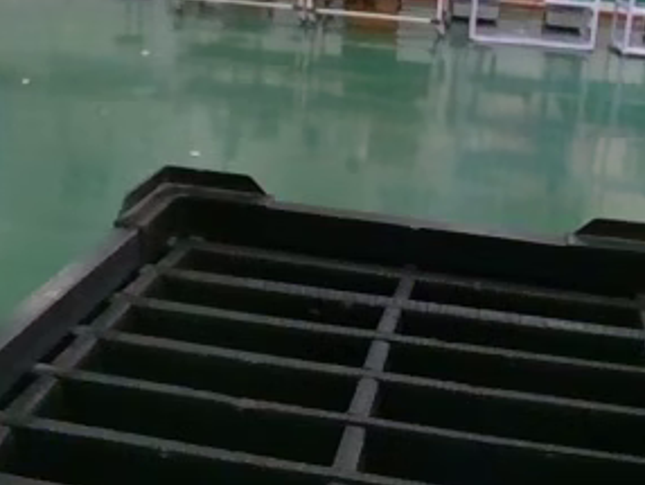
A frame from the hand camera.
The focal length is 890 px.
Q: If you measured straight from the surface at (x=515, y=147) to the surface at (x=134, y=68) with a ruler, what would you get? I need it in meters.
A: 2.06m.
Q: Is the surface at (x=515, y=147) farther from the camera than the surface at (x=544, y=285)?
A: Yes.
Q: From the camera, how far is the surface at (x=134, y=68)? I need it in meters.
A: 4.62m.
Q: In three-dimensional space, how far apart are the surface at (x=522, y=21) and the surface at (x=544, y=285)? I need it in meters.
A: 5.84m.
